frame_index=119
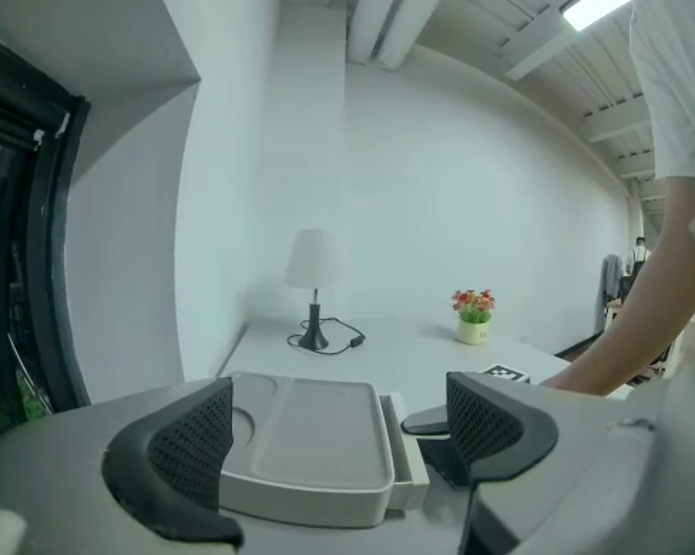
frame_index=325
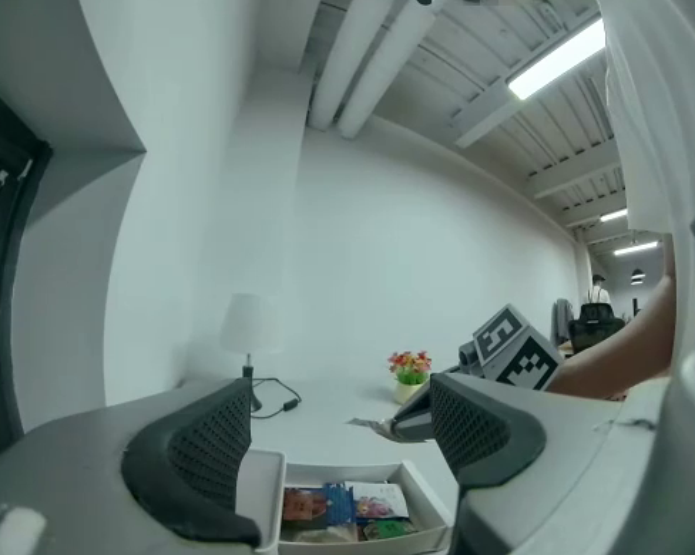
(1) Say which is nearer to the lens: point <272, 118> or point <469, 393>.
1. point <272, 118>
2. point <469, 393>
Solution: 2. point <469, 393>
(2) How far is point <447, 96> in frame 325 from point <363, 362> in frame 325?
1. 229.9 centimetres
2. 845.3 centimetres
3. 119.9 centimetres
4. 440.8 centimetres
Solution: 1. 229.9 centimetres
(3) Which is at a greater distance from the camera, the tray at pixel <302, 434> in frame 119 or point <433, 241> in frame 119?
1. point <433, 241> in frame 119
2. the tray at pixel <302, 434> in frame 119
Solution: 1. point <433, 241> in frame 119
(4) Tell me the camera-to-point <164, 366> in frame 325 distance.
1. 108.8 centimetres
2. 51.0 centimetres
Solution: 2. 51.0 centimetres
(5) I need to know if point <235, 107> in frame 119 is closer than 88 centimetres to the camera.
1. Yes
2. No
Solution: 1. Yes
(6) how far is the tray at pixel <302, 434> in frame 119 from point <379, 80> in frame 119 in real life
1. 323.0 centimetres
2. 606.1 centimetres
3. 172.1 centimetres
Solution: 3. 172.1 centimetres
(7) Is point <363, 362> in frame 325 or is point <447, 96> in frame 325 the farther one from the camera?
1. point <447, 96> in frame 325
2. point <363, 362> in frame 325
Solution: 1. point <447, 96> in frame 325
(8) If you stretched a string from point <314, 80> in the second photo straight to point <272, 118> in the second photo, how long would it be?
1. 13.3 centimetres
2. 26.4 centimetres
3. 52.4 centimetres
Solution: 3. 52.4 centimetres
